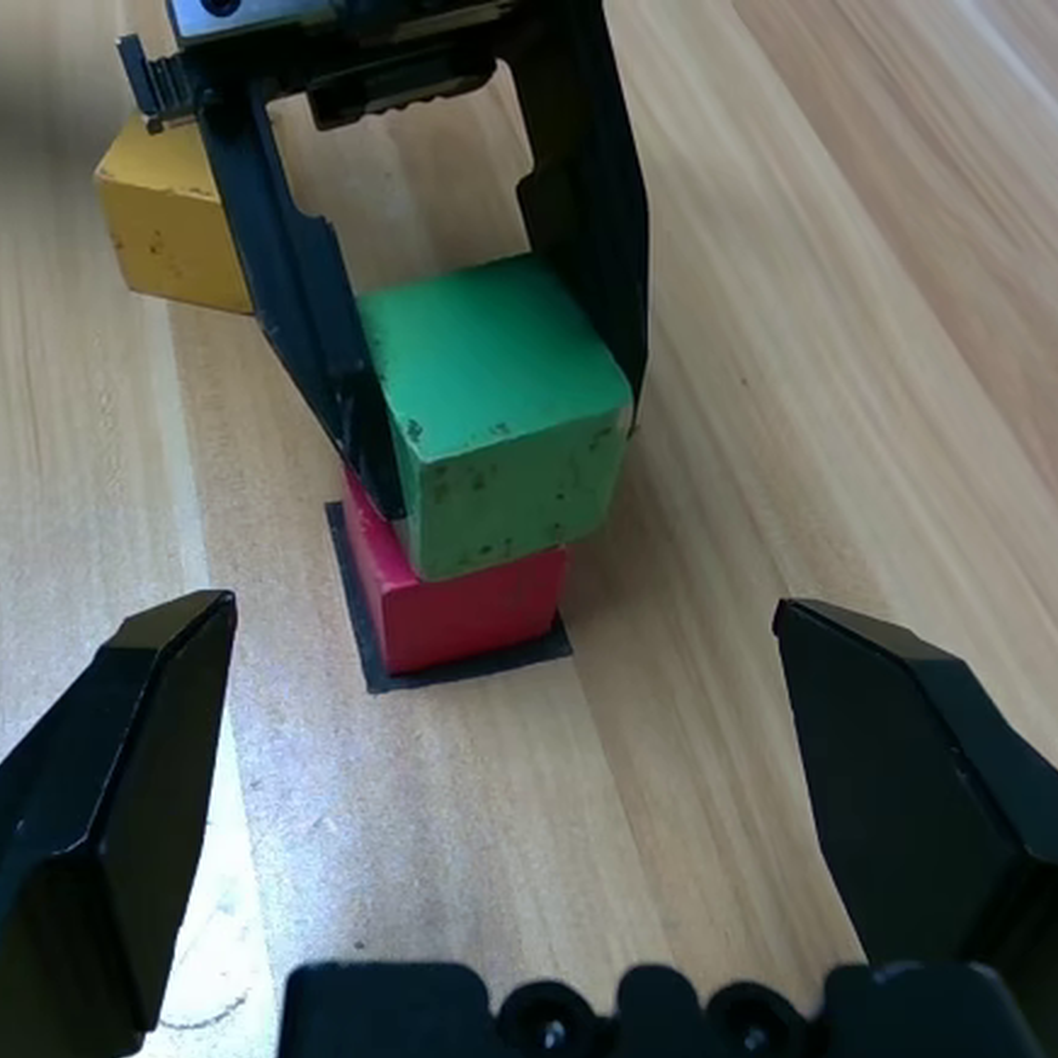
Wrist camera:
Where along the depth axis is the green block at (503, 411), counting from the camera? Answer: 16.7 centimetres
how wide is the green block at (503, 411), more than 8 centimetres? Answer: nope
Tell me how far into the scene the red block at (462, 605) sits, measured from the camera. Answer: 20.8 centimetres
